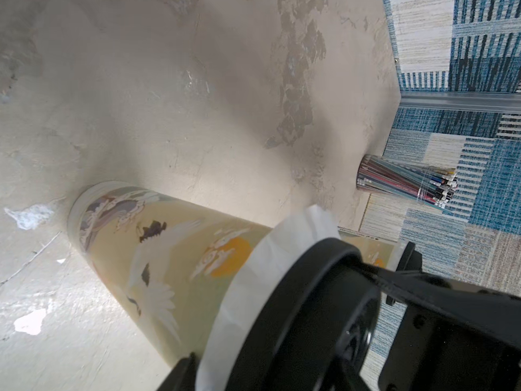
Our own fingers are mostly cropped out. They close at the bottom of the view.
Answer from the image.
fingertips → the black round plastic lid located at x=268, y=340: 1 inch
